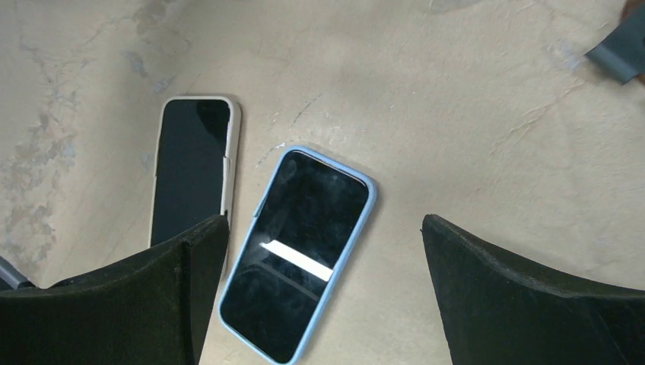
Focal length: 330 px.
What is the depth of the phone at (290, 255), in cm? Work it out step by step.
Real size ≈ 14.9 cm
Edges: (248, 344), (336, 162)
Apparent size = √((336 − 248)² + (344 − 162)²) = 202 px
Depth = focal length × real size ÷ apparent size = 330 × 14.9 ÷ 202 = 24.3 cm
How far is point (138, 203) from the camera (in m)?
0.301
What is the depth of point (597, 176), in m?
0.184
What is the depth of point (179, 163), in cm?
26.9
